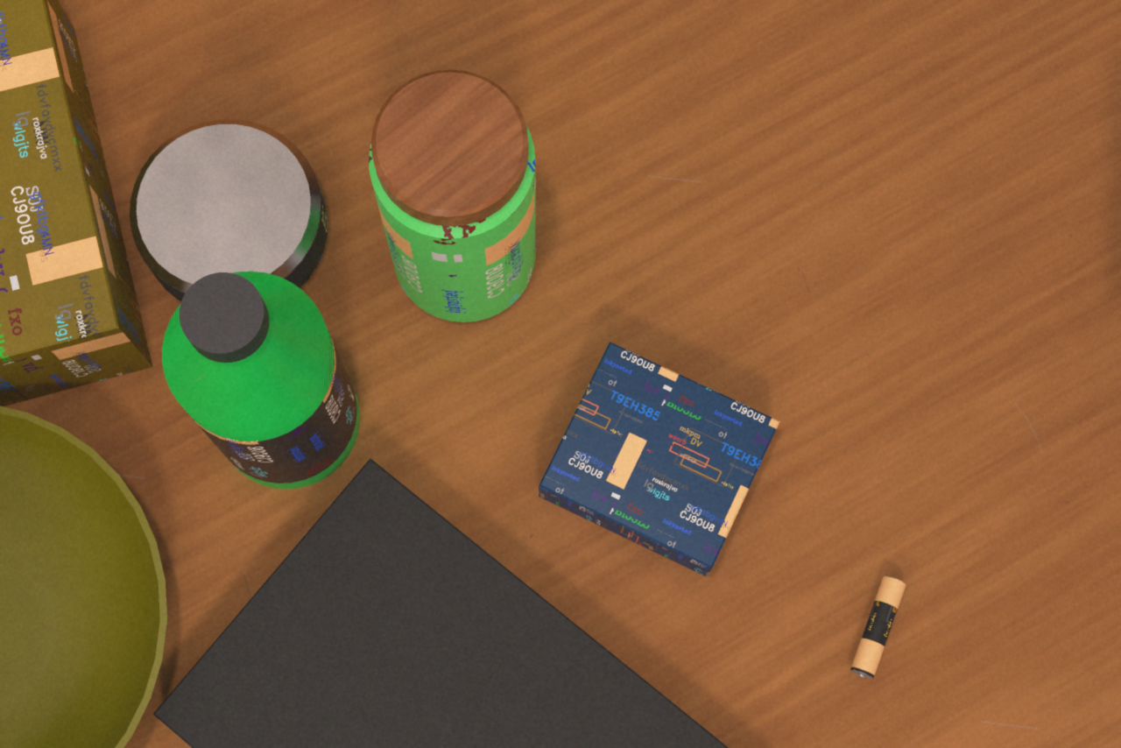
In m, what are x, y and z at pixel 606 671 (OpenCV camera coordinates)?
(0.019, 0.125, 0.730)

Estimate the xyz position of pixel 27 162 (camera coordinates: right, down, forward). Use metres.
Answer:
(-0.227, -0.090, 0.737)

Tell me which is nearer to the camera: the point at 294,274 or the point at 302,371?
the point at 302,371

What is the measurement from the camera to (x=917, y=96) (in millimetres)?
822

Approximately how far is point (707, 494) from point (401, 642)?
145 millimetres

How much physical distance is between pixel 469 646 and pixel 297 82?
28.2 cm

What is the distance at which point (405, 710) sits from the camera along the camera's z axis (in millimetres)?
725

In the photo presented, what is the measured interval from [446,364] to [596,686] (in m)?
0.16

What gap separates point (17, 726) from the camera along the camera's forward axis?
741mm

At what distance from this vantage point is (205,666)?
2.390 feet

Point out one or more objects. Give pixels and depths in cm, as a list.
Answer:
- box (658,459): 74.9 cm
- bottle (262,377): 63.8 cm

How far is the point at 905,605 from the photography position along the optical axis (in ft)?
2.50

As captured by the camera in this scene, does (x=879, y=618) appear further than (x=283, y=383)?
Yes

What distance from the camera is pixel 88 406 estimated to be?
0.78m

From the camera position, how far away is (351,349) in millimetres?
788

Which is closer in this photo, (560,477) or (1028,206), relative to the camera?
(560,477)

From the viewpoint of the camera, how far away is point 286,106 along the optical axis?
81.7cm

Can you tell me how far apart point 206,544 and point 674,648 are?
0.21 meters
